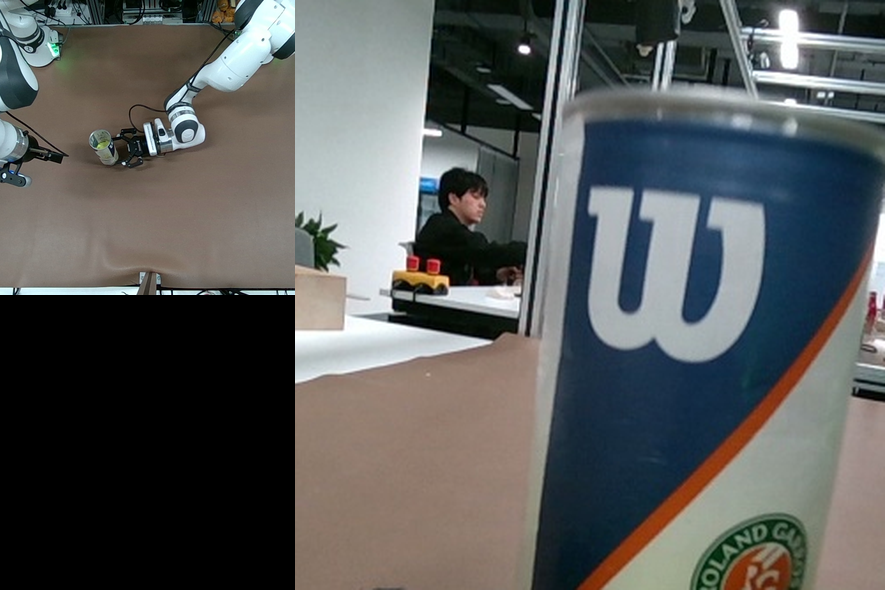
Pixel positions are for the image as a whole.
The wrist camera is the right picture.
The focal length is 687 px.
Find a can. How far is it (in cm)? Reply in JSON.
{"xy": [684, 454], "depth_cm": 13.0}
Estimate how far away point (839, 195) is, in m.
0.13
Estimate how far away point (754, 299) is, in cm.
12.6
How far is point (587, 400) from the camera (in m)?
0.14
